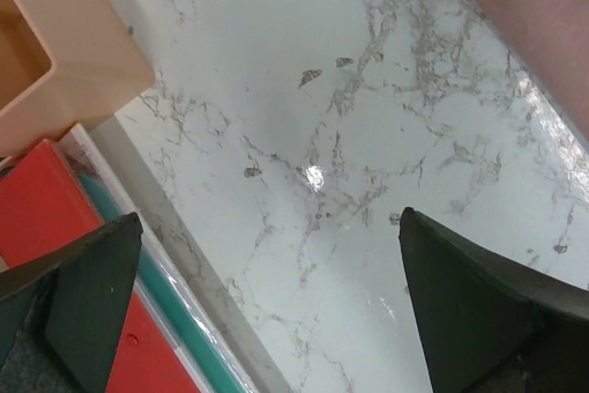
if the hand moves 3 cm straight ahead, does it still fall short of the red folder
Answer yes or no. yes
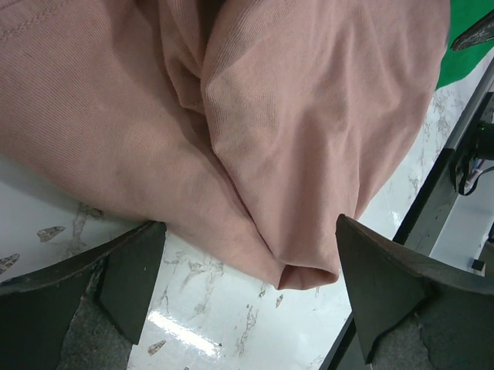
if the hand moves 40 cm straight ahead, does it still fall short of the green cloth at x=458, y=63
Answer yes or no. no
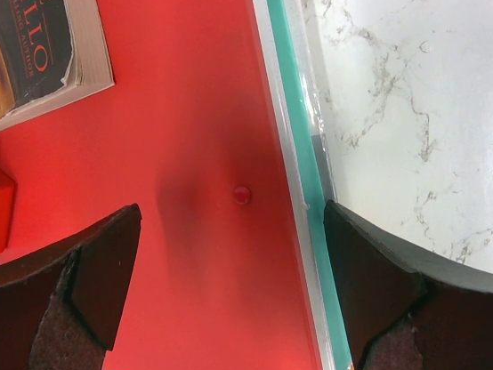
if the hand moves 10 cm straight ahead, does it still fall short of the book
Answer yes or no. no
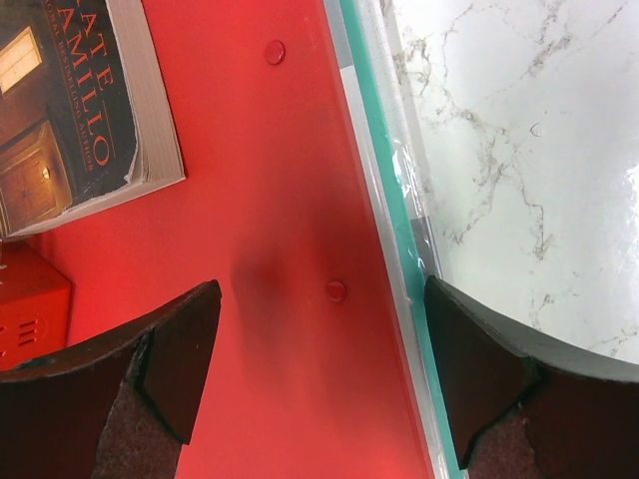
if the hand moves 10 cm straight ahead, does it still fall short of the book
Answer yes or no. no
